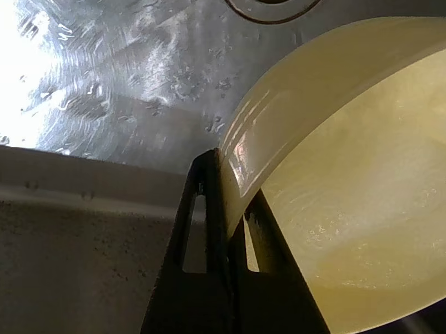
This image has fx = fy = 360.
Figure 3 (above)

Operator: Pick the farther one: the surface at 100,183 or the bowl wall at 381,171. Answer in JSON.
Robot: {"value": "surface at 100,183"}
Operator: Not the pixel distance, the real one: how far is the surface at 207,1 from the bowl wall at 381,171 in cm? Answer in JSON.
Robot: {"value_cm": 21.9}
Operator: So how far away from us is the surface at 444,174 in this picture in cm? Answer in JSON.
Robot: {"value_cm": 16.4}
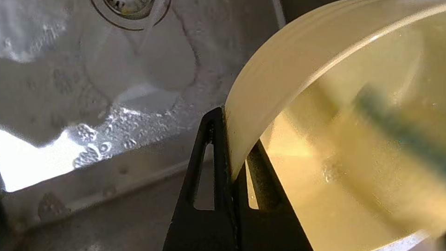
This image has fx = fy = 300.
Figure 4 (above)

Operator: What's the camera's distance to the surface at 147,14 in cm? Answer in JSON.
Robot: {"value_cm": 44.7}
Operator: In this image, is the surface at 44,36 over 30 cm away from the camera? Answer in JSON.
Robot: {"value": true}
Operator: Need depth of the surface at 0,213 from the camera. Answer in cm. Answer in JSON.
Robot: {"value_cm": 34.2}
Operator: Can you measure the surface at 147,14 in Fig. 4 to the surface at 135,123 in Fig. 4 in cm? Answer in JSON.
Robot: {"value_cm": 16.2}
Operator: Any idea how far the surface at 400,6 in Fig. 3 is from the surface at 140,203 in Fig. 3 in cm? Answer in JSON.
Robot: {"value_cm": 32.7}
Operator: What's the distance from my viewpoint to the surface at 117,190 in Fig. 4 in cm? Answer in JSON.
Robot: {"value_cm": 41.6}
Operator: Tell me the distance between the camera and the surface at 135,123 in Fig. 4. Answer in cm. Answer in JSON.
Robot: {"value_cm": 43.8}
